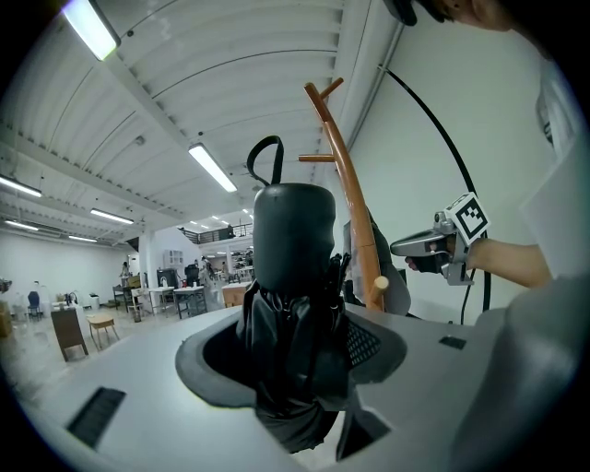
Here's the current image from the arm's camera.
The estimated depth of the spot at pixel (231,200) from the camera is 3393 mm.
The estimated depth of the spot at pixel (306,237) from the camera is 86 mm.
The estimated depth of the spot at pixel (214,208) from the camera is 3396 mm.
The estimated depth of the umbrella at (293,276) from the camera is 86 mm.
The estimated depth of the spot at pixel (415,182) from the camera is 858 mm.
The estimated depth of the spot at pixel (216,296) from the camera is 3398 mm.
